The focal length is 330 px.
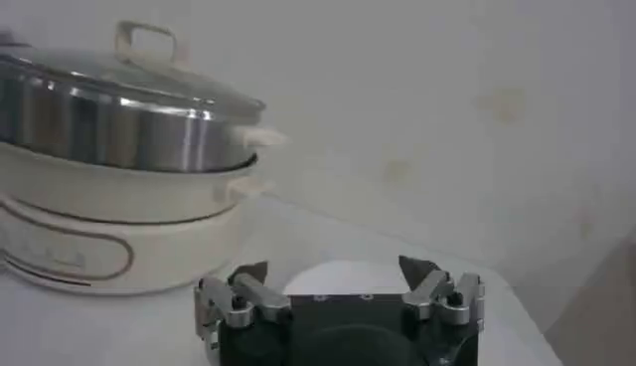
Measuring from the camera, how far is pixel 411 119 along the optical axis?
0.633m

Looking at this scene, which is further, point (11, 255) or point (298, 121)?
point (298, 121)

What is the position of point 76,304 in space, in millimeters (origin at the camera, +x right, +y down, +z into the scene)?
(-247, 118, 323)

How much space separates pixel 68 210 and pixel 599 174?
801 millimetres

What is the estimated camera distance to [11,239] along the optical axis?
302mm

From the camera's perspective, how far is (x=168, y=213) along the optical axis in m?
0.330

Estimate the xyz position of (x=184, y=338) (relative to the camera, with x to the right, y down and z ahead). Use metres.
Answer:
(-0.134, 0.149, 0.317)

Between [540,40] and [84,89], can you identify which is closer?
[84,89]

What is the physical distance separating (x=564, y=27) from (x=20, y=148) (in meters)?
0.761

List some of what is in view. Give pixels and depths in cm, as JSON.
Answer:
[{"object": "steamer", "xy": [119, 129], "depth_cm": 28.2}]

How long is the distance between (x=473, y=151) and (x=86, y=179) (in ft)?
1.999

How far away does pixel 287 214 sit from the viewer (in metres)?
0.674

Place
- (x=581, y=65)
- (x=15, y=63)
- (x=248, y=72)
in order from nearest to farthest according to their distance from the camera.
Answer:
(x=15, y=63) → (x=581, y=65) → (x=248, y=72)

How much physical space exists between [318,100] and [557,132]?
452mm

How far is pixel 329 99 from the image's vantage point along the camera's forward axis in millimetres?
661

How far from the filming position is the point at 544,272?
65.1 cm

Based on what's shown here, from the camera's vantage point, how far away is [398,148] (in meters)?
0.652

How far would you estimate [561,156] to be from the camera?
0.592 metres
